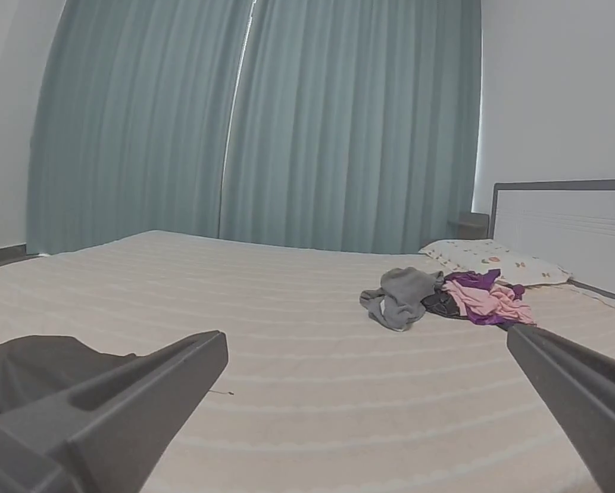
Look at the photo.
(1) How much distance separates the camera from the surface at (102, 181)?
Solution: 6.4 feet
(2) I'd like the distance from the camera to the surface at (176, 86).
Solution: 6.0 feet
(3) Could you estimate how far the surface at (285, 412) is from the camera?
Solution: 1.4 feet
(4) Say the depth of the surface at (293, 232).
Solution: 6.5 feet
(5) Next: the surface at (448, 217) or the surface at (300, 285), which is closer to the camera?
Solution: The surface at (300, 285)
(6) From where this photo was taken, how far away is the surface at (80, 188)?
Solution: 6.4 feet
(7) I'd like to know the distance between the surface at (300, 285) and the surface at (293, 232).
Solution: 3.2 feet
